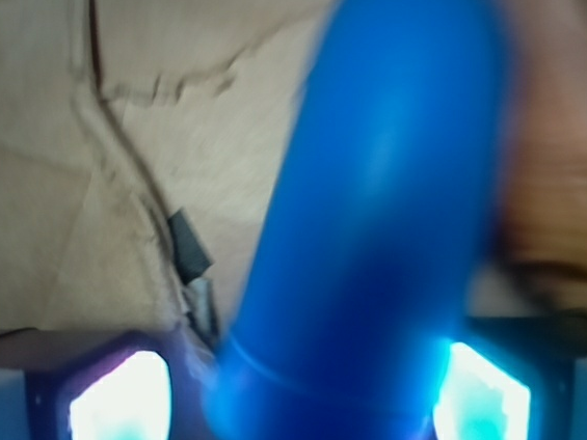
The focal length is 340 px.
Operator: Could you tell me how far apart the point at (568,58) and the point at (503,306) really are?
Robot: 5.4 cm
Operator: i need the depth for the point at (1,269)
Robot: 7.5 cm
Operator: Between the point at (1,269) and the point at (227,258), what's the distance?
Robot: 5.6 cm
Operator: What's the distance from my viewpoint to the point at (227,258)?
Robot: 7.1 cm
